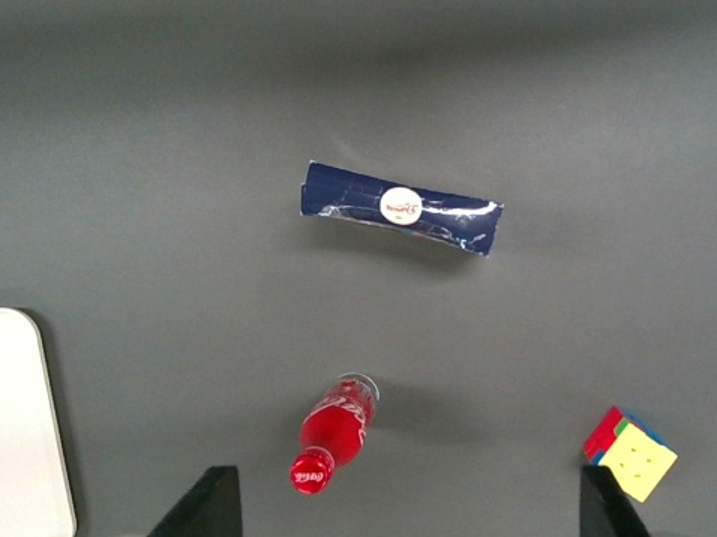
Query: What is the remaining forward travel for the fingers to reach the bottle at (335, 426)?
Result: 11.8 inches
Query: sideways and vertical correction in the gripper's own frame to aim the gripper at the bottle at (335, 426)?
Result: Left: 3.0 inches and down: 4.2 inches
